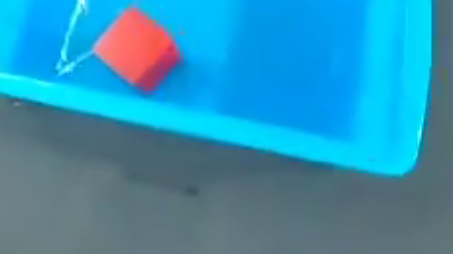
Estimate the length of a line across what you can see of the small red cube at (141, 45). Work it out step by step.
True span ≈ 3.0 cm
Opposite edges: (117, 74), (159, 26)
Span in the image = √((159 - 117)² + (74 - 26)²) = 64 px
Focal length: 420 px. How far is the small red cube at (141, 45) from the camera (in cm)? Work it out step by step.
Depth = focal length × true span / span in the image = 420 × 3.0 / 64 = 19.7 cm
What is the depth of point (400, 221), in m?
0.201
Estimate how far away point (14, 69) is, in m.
0.235
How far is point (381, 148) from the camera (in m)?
0.147
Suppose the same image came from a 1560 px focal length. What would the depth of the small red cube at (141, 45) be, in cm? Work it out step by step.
Depth = focal length × true span / span in the image = 1560 × 3.0 / 64 = 73.1 cm
